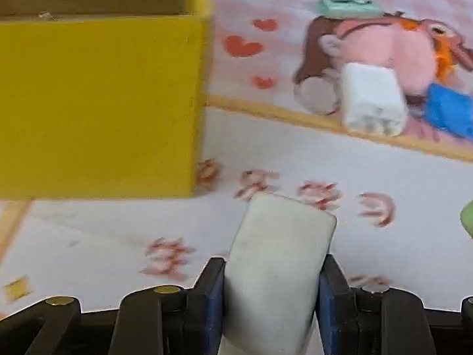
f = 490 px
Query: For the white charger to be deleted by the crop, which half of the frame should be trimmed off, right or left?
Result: right
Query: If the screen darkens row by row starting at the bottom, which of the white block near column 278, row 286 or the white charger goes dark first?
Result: the white block
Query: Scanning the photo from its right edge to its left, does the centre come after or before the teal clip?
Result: after
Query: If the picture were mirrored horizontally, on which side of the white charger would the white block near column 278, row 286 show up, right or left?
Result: right
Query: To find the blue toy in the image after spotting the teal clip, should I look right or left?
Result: right
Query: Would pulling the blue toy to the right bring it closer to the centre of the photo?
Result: no
